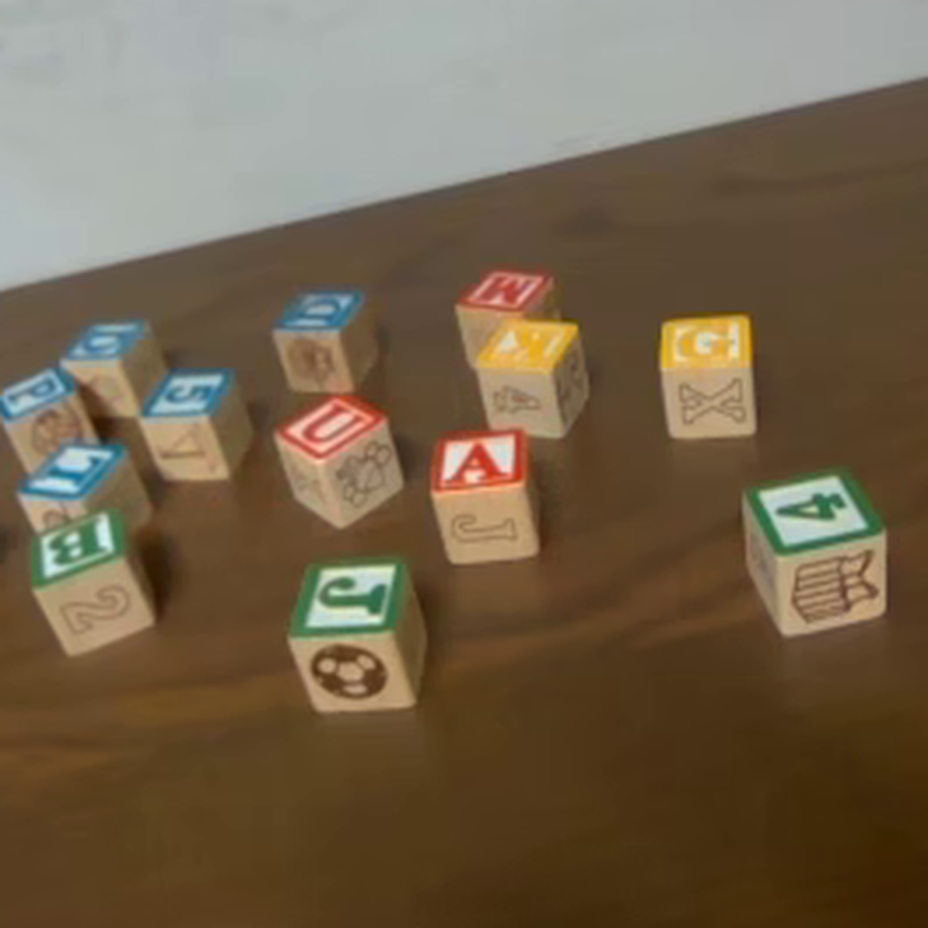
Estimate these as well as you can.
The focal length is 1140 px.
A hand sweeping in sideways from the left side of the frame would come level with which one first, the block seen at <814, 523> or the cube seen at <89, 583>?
the cube
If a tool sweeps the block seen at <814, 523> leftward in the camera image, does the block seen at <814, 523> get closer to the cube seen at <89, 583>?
yes
